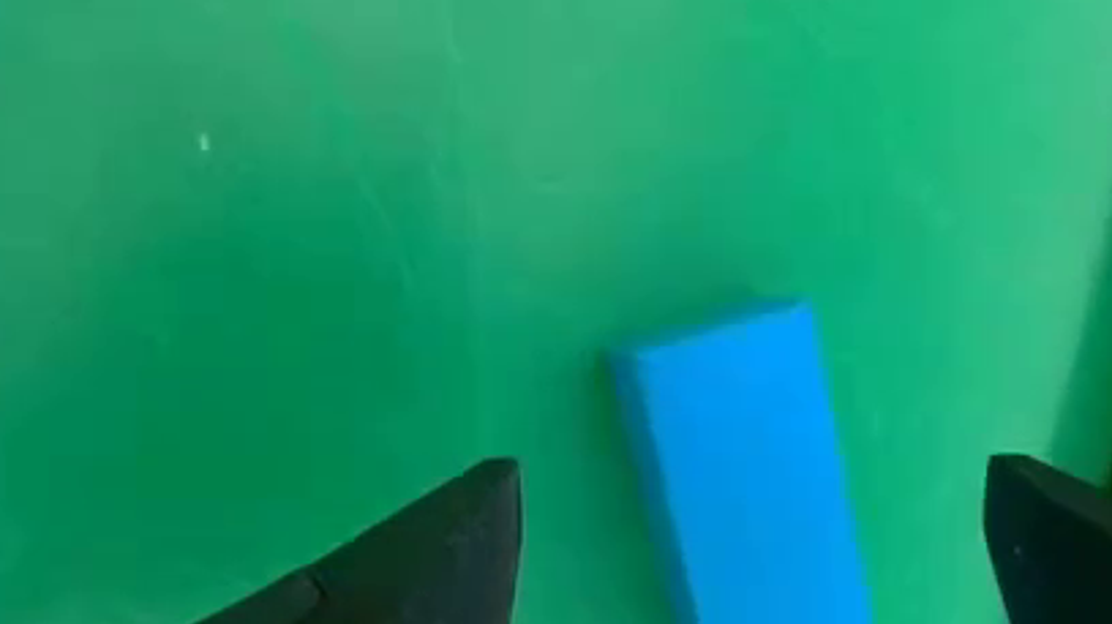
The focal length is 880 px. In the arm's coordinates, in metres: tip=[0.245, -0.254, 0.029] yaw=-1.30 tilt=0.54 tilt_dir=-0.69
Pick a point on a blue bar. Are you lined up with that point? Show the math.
Blue bar: at (748, 508)
Going straight down, the gripper lands at: (688, 465)
Error right in the image ≈ 0.010 m
Error up in the image ≈ -0.007 m
Image right, in the arm's axes = (cos(yaw), sin(yaw)) = (cos(-1.30), sin(-1.30)) = (0.267, -0.964)
Image up, in the arm's axes = (-sin(yaw), cos(yaw)) = (0.964, 0.267)
Move = error right × image right + error up × image up = 0.010 × (0.267, -0.964) + (-0.007) × (0.964, 0.267) = (-0.004, -0.012) m
New position = tip + move = (0.245, -0.254) + (-0.004, -0.012) = (0.241, -0.266) m
Distance to move = √((-0.004)² + (-0.012)²) = 0.013 m
Lined up (within 0.02 m)? 0.013 < 0.02, so yes
